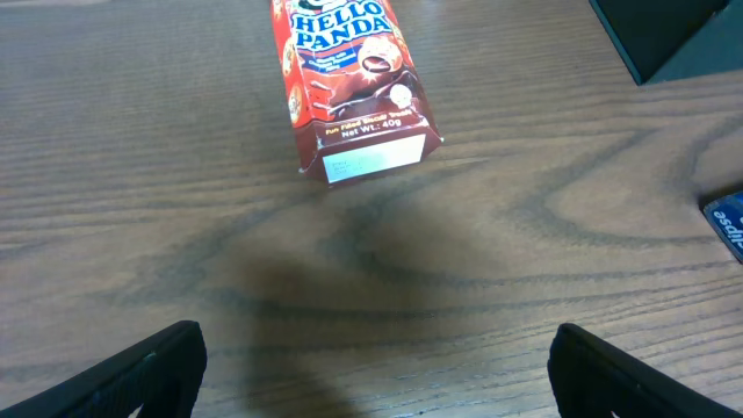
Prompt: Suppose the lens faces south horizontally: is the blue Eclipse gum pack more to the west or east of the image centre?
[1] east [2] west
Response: 2

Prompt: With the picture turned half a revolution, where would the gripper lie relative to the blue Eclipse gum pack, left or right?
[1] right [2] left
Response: 1

